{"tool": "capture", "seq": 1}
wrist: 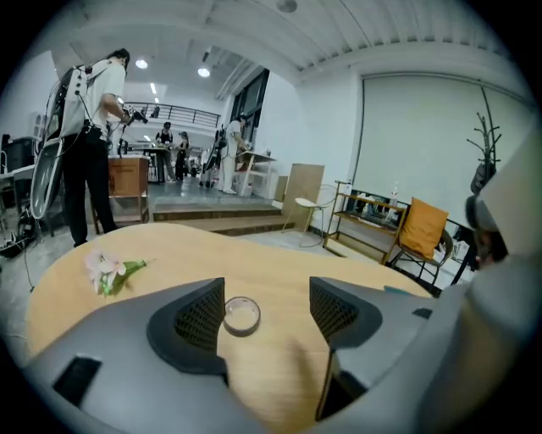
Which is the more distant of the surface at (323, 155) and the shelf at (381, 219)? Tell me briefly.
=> I think the surface at (323, 155).
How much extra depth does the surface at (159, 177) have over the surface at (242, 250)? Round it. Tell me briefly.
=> Close to 2.0 meters.
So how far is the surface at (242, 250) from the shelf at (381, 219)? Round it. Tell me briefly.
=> Just about 1.7 meters.
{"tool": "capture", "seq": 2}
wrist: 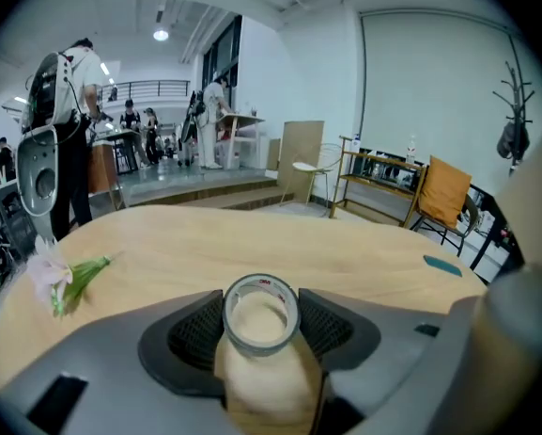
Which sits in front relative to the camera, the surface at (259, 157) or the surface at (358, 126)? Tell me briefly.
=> Pretty sure it's the surface at (358, 126).
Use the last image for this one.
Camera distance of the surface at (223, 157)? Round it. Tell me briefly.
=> About 2.2 meters from the camera.
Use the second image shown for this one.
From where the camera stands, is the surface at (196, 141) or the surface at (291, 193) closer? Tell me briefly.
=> The surface at (291, 193) is closer to the camera.
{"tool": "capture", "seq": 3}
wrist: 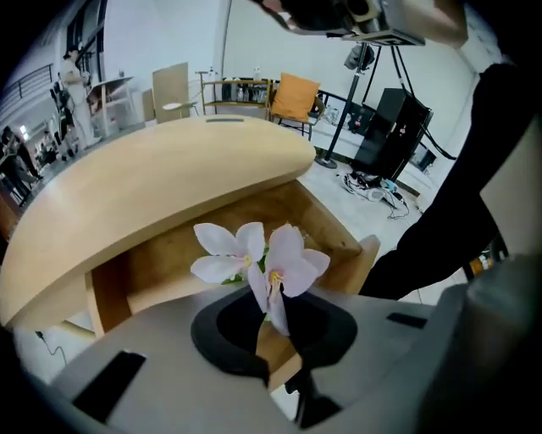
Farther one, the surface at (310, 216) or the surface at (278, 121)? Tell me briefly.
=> The surface at (278, 121), it's more distant.
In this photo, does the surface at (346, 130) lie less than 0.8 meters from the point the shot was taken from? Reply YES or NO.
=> NO
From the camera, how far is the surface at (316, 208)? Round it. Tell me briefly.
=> Looks like 0.2 meters.
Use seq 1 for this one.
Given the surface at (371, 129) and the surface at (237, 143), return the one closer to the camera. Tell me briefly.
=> The nearer one is the surface at (371, 129).
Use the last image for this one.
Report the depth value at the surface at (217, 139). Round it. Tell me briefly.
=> 0.2 meters.
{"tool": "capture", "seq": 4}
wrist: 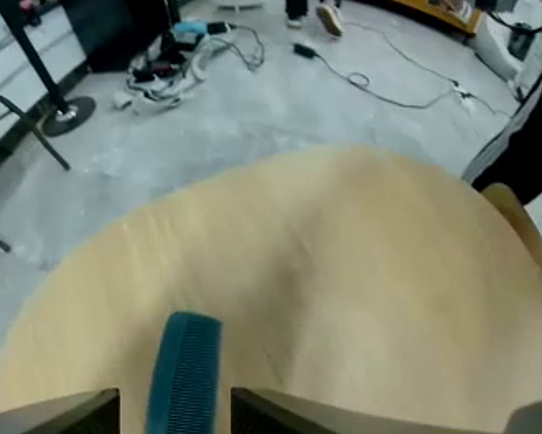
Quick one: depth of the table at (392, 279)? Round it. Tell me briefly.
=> 0.2 meters.
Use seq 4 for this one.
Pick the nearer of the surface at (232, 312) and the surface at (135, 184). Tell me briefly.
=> The surface at (232, 312) is in front.
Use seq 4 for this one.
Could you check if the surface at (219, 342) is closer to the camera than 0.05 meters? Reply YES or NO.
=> NO
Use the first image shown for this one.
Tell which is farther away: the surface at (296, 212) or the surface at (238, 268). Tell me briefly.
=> The surface at (296, 212), it's more distant.
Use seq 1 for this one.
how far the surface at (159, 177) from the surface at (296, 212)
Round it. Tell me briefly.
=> ~3.1 meters
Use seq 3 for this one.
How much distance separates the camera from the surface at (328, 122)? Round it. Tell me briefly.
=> About 1.3 meters.
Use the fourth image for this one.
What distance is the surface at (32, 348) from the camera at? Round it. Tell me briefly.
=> The camera is 0.1 meters from the surface at (32, 348).
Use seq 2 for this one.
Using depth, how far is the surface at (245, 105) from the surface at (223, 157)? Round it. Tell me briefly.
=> approx 1.3 meters
